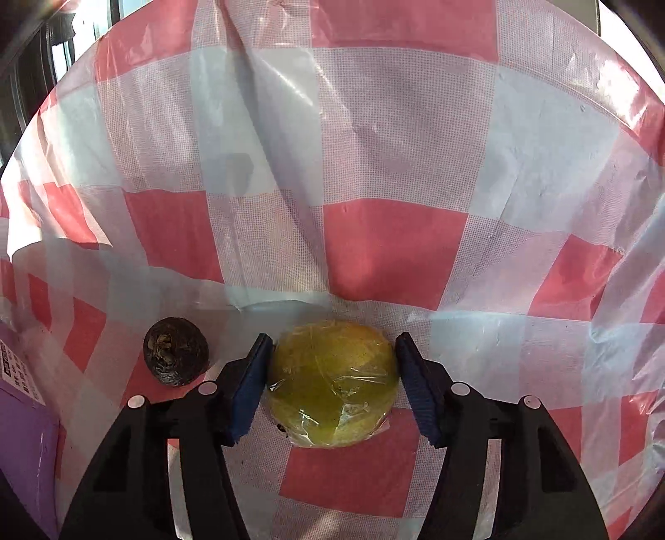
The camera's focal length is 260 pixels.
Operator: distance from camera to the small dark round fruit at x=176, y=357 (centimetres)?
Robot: Around 9.9 cm
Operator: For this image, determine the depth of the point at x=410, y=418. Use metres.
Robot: Around 0.098 m
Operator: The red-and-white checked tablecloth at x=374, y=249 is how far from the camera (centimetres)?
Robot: Around 11.3 cm
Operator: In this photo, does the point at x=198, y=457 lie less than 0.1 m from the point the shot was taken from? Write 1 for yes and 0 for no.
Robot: 1
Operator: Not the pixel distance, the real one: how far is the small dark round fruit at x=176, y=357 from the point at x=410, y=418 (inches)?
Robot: Around 4.3 in
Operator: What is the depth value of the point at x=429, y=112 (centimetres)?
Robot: Around 7.5 cm
